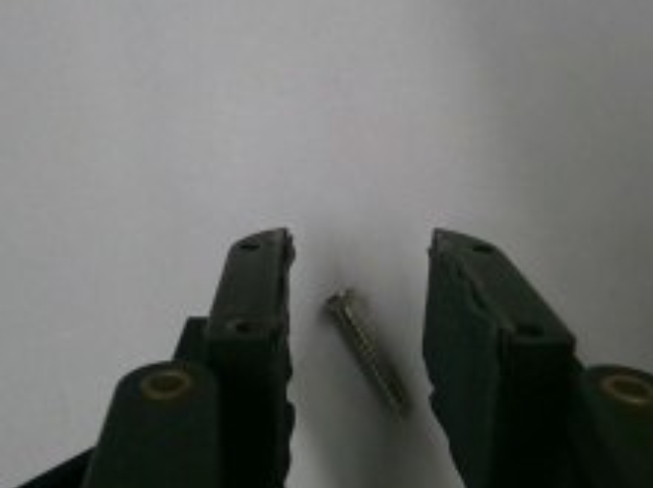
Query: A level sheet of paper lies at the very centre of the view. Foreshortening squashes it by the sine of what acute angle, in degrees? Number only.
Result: 75
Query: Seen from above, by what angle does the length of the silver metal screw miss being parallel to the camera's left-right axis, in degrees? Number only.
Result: 61
